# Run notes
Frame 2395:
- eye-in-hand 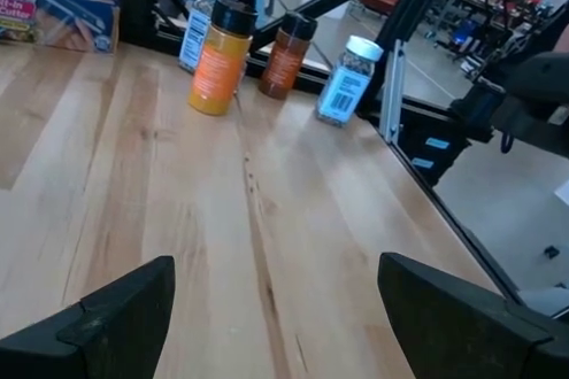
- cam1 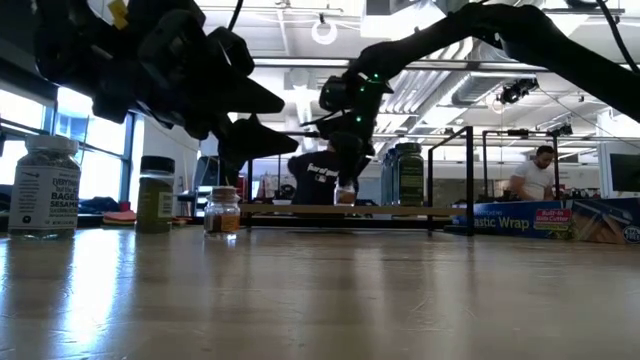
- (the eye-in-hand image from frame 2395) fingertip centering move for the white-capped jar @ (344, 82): Right: 120mm; up: 42mm
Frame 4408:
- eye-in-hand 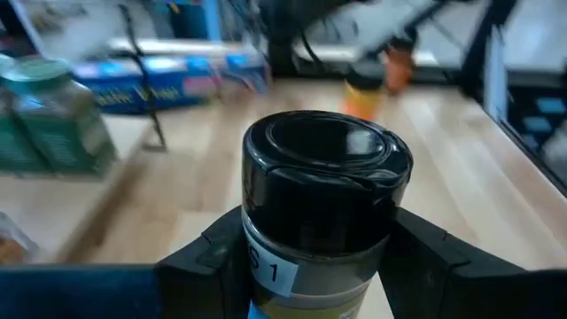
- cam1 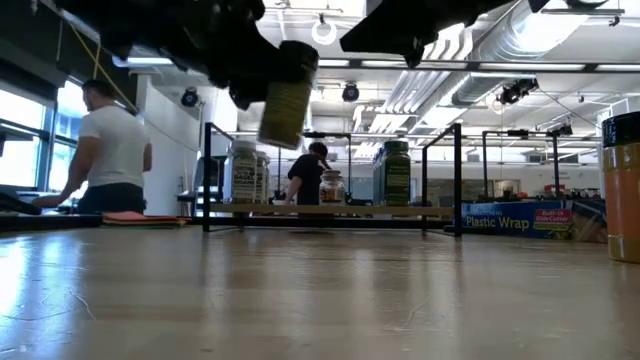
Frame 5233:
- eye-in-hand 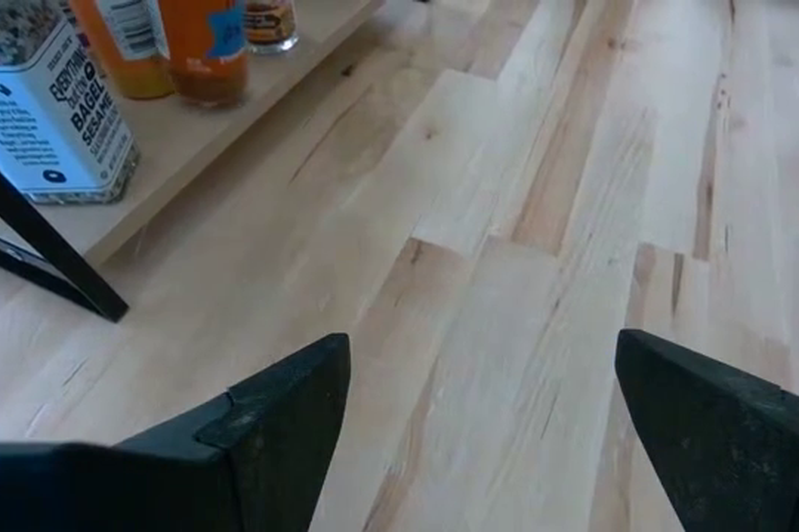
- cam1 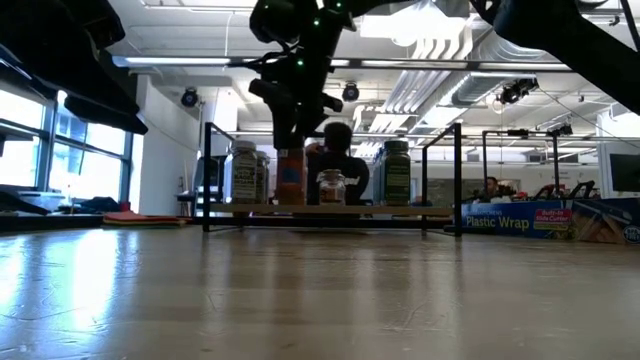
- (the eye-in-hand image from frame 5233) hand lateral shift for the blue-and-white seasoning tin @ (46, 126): Left: 168mm
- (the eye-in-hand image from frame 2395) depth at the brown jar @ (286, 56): 480mm
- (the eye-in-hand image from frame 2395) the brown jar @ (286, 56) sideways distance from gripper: Right: 50mm
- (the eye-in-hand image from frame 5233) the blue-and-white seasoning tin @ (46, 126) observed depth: 193mm
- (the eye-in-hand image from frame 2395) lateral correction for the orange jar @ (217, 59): Left
